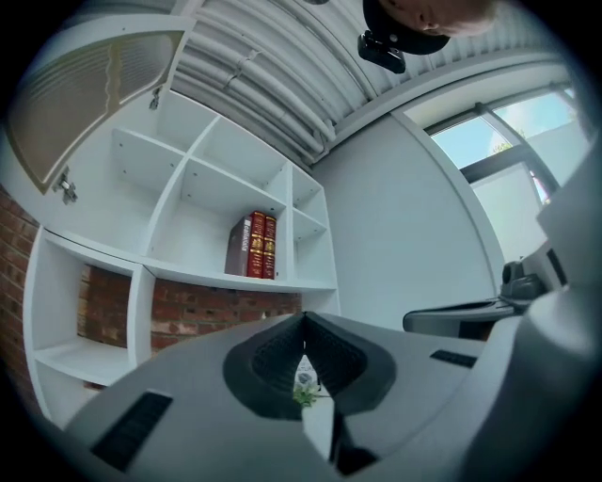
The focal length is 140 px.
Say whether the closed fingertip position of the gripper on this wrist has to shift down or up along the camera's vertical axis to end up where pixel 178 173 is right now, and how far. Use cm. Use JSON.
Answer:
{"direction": "up", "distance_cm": 23.6}

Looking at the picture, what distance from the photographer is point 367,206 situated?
93.9 cm

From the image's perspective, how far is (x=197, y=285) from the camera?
1.589 ft

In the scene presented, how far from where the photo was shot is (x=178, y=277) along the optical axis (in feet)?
1.013

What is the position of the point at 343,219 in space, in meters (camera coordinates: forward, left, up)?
(1.057, -0.331, 0.174)

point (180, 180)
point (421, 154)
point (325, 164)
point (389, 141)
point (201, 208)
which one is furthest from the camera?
point (325, 164)

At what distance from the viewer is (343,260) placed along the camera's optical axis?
0.965 metres

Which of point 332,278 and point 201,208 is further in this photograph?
point 332,278

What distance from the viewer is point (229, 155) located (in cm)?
61.1

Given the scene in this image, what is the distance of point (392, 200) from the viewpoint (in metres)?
0.815

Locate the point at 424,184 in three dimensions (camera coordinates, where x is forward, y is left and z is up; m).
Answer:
(0.676, -0.766, 0.362)

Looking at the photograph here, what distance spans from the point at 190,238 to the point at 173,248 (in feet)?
0.242

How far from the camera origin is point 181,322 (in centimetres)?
39.6

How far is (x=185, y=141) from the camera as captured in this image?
48.2cm

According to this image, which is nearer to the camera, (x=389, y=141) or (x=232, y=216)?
(x=232, y=216)

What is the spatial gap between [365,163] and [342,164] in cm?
24.3

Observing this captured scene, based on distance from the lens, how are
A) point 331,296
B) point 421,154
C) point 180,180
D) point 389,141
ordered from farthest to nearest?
1. point 389,141
2. point 421,154
3. point 331,296
4. point 180,180

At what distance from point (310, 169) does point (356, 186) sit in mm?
703

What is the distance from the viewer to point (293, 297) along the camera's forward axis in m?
0.820

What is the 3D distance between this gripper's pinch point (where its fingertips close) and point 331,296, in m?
0.584

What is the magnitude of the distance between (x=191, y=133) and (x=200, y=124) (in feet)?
0.221

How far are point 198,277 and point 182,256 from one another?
239 millimetres

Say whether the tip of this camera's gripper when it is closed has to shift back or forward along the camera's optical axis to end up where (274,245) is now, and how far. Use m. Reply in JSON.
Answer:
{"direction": "forward", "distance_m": 0.430}

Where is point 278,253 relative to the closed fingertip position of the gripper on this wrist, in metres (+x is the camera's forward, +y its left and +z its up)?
(0.408, 0.088, 0.012)

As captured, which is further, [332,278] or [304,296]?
[304,296]

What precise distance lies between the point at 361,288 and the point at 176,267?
35.13 inches

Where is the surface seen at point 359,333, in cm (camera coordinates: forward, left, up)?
(6.6, -3.2, -4.9)
